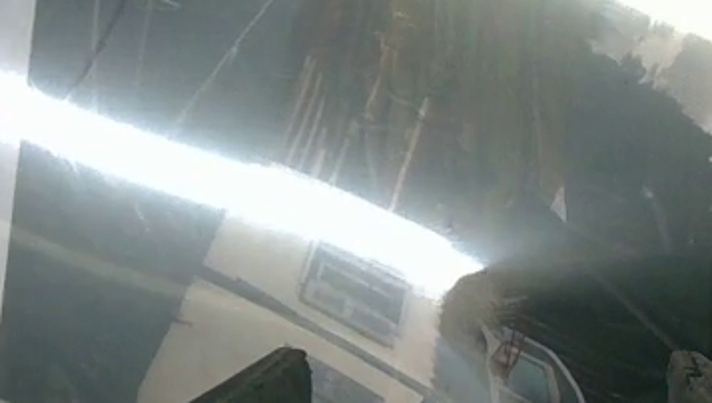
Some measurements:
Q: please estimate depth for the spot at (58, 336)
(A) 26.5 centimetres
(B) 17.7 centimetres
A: A
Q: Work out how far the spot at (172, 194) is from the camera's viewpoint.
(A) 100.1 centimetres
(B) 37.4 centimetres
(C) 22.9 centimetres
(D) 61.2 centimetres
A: C
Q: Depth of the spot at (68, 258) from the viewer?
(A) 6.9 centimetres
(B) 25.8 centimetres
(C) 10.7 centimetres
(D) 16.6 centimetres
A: B
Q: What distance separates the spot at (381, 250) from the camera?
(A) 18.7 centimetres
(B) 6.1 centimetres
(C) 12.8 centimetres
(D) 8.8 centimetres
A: A
